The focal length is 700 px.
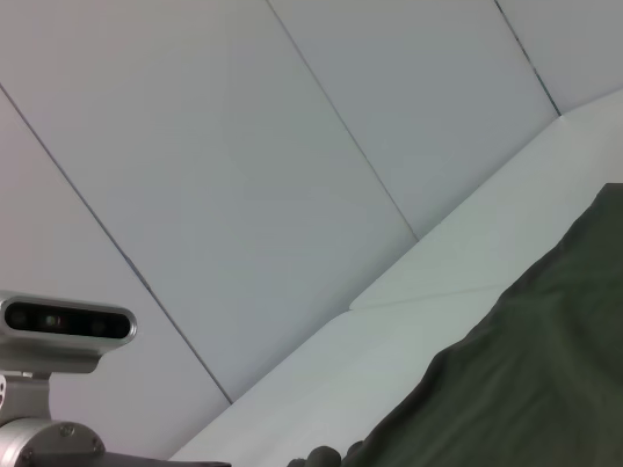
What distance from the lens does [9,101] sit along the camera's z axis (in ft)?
2.868

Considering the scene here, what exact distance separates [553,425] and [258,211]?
629 mm

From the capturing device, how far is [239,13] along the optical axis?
1.031 meters

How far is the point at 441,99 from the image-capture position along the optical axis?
1.161 m

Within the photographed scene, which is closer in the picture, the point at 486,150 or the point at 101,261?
the point at 101,261

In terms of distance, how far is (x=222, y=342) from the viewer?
3.066ft

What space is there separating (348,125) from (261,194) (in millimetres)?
187

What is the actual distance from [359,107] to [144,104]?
330 mm

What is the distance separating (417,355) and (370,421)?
0.099 meters

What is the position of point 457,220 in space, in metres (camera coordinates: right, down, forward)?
(0.217, -0.019, 1.038)

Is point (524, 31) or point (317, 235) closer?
point (317, 235)

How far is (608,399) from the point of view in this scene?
1.324 feet

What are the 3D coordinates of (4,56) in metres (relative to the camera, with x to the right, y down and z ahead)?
(-0.372, -0.215, 0.878)

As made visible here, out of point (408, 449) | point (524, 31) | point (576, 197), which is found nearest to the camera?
point (408, 449)

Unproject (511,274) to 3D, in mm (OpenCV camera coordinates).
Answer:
(202, 41, 708)

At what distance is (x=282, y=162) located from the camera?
40.19 inches

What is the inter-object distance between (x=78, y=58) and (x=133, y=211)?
0.677 feet

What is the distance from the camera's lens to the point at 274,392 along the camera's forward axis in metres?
0.840

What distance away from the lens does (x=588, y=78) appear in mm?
1181

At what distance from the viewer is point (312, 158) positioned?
41.05 inches

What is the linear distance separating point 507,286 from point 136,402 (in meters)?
0.475

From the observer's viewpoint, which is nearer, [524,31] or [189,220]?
[189,220]

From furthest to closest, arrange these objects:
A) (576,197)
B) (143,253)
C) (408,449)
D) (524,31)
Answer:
(524,31) → (143,253) → (576,197) → (408,449)
